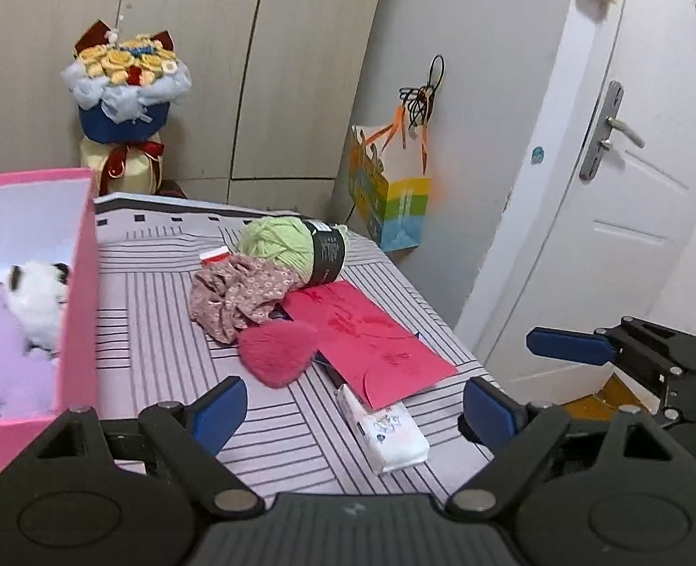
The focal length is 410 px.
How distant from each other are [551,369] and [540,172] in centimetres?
71.4

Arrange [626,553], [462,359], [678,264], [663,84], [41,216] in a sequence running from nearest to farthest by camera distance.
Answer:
[626,553] < [41,216] < [462,359] < [663,84] < [678,264]

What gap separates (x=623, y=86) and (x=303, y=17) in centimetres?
82.2

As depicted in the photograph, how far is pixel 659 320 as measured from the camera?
4.012 ft

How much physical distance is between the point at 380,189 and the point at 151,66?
543 millimetres

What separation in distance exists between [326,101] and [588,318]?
1014mm

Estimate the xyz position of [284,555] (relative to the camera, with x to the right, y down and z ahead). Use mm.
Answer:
(-8, 36, 45)

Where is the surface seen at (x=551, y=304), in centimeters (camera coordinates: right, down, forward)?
(51.4, 5.3, 93.8)

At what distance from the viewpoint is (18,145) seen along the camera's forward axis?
2.395ft

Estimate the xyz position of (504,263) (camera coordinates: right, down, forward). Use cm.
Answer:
(32.4, -4.1, 79.9)

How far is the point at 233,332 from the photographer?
33.8cm

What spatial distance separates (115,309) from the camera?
0.350 m

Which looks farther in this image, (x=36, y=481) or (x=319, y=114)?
(x=319, y=114)

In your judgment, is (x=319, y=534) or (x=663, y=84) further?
(x=663, y=84)

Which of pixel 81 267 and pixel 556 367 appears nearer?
pixel 81 267

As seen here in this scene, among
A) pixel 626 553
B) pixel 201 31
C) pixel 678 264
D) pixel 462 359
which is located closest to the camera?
pixel 626 553

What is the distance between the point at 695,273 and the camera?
3.518 feet

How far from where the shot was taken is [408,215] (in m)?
0.893

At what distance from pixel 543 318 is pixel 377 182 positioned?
1.796ft

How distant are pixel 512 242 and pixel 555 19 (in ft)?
1.496

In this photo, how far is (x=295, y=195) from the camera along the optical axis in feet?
4.140

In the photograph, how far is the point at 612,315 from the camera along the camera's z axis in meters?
1.120

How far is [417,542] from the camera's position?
0.159 feet
